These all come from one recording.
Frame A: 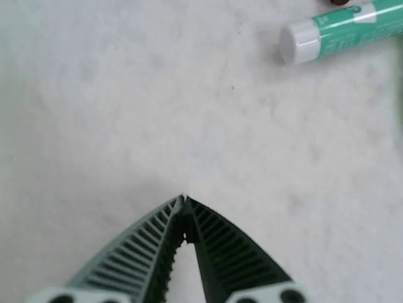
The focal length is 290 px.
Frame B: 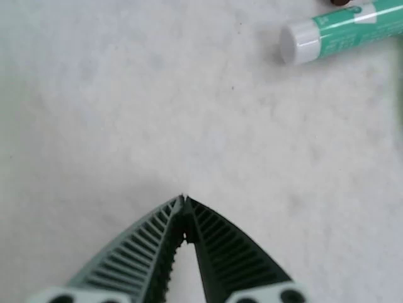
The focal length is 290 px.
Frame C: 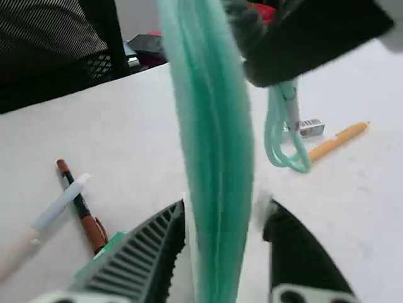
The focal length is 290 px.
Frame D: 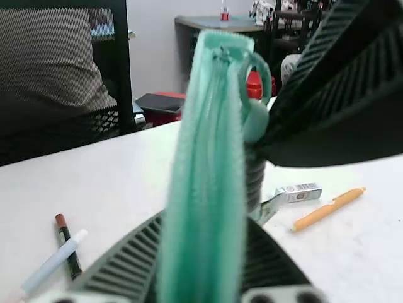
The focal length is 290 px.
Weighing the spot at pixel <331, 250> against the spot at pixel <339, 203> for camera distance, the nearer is the spot at pixel <331, 250>.
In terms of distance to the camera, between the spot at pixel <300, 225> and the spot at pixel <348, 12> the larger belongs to the spot at pixel <300, 225>.
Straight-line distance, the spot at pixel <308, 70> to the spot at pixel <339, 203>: 36 centimetres.
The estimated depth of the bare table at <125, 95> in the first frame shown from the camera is 15 centimetres.
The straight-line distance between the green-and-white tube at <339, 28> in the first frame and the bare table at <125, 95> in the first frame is 11 centimetres.
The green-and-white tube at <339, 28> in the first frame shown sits 13 centimetres from the camera.
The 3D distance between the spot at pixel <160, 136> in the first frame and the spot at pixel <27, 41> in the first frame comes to 9 centimetres.
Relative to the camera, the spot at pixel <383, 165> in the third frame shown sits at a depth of 37 centimetres.
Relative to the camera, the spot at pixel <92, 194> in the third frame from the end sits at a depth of 15 centimetres.
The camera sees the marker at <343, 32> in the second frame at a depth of 13 centimetres.
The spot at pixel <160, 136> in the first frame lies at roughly 15 centimetres from the camera.
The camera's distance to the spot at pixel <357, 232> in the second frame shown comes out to 15 centimetres.
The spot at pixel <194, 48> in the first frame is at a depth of 15 centimetres.
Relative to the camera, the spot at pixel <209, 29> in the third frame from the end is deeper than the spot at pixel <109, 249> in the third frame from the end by 6 centimetres.
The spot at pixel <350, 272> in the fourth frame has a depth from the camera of 32 centimetres.
